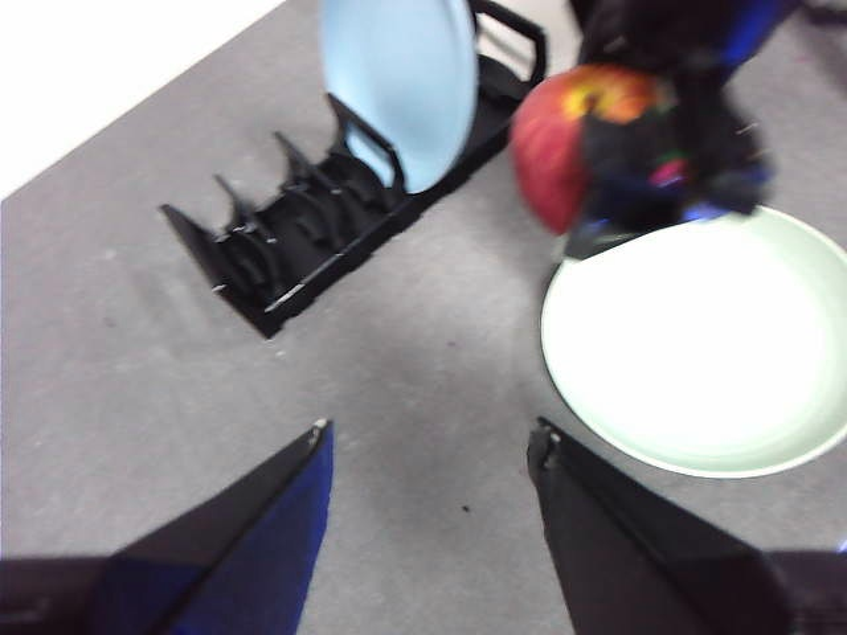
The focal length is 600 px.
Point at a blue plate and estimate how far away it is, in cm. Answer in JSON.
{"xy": [399, 56], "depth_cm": 49.5}
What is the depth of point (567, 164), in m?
0.25
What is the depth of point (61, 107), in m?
0.68
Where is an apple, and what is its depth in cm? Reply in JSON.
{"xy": [545, 132], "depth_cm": 26.0}
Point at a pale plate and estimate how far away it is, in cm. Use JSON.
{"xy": [695, 338], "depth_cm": 41.0}
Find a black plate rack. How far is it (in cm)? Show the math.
Location: (281, 250)
Edges: (334, 95), (417, 218)
Size in the image = √((417 - 334)² + (218 - 95)²) = 148 px
Physical size ≈ 12.5 cm
Depth = focal length × physical size / size in the image = 600 × 12.5 / 148 = 50.7 cm
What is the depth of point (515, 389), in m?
0.43
